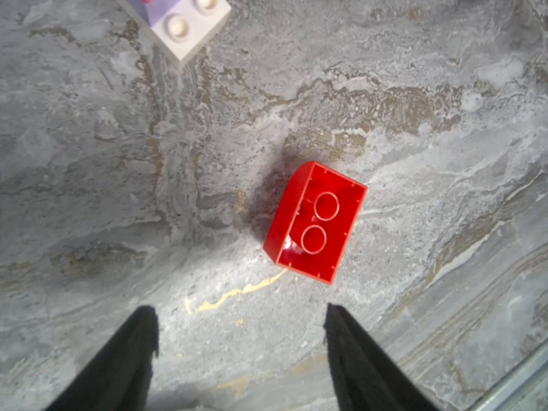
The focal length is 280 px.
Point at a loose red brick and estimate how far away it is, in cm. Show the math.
Location: (315, 222)
Edges: (295, 272), (333, 169)
Apparent size = sqrt((333 - 295)^2 + (272 - 169)^2) = 110 px
True size ≈ 4.8 cm
Depth = focal length * true size / apparent size = 280 * 4.8 / 110 = 12.2 cm
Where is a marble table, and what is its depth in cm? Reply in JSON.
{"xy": [19, 186], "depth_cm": 12.2}
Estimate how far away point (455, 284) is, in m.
0.184
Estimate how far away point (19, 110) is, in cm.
12.0
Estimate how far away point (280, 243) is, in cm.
13.0
